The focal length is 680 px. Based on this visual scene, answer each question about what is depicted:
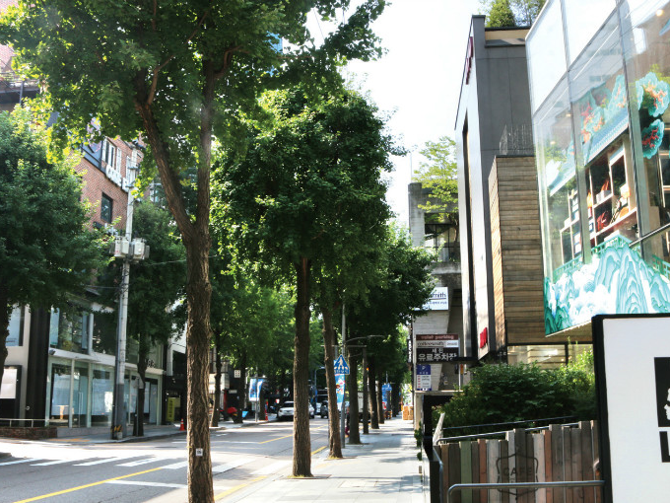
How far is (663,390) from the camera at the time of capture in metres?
1.70

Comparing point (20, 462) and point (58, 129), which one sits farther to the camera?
point (20, 462)

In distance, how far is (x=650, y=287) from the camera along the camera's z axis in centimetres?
1175

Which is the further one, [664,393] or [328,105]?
[328,105]

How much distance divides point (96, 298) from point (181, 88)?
28.8 metres

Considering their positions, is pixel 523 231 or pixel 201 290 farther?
pixel 523 231

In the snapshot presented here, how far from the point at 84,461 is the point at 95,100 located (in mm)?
13950

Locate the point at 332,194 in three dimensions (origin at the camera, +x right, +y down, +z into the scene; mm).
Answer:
(-60, -1367, 16453)

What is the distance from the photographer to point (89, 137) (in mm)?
10788

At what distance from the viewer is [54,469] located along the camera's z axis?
17469mm

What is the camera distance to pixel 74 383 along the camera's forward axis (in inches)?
1464

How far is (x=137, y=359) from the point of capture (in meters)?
46.1

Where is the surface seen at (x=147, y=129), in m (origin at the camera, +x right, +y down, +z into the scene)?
(-2.68, -1.73, 9.71)

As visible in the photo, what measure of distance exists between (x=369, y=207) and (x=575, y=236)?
5031 mm

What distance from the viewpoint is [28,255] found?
2102cm

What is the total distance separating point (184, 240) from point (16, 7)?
3930 millimetres

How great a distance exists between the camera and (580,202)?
15744 millimetres

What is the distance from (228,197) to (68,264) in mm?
8437

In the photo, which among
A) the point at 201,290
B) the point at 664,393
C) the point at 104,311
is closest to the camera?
the point at 664,393

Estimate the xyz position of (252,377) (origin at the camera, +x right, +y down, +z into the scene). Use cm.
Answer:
(-923, 1408, 7640)

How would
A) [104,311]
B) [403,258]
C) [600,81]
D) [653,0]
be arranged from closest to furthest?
[653,0] < [600,81] < [403,258] < [104,311]

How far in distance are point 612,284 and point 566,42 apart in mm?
6488

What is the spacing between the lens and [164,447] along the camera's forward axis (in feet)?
88.1
